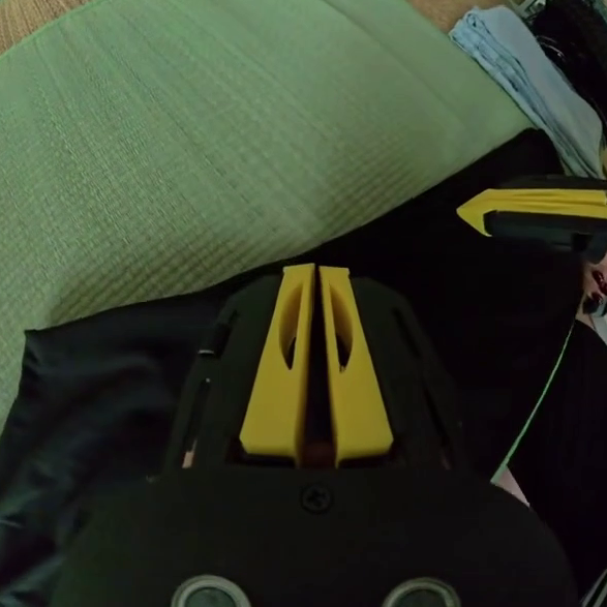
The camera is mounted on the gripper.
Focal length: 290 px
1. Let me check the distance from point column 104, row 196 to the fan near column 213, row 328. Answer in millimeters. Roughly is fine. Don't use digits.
No fan visible
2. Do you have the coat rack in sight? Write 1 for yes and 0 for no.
0
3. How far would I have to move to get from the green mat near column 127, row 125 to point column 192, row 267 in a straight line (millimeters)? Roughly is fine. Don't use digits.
One hundred fifty-two millimetres
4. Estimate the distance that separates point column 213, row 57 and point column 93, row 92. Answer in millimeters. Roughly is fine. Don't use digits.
One hundred thirty-one millimetres
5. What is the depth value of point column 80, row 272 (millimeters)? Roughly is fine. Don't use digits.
One hundred eighty-six millimetres
